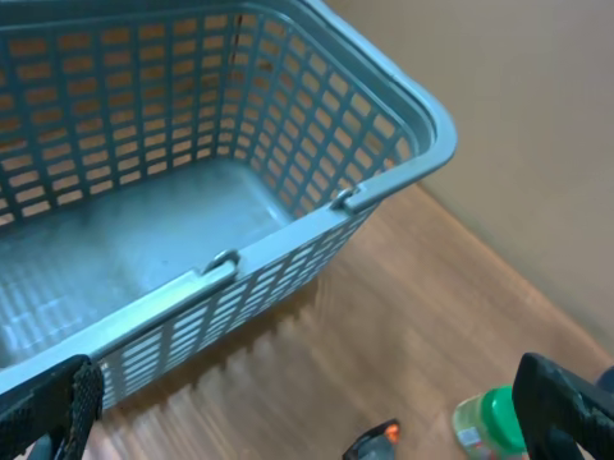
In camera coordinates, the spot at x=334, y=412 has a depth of 47.1 centimetres.
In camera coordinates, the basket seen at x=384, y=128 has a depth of 41.6 centimetres.
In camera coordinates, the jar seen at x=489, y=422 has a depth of 43.8 centimetres.
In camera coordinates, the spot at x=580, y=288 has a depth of 65.0 centimetres.
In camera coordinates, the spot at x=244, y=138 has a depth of 57.6 centimetres.
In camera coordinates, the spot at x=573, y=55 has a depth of 52.0 centimetres.
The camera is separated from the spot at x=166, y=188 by 54.6 centimetres.
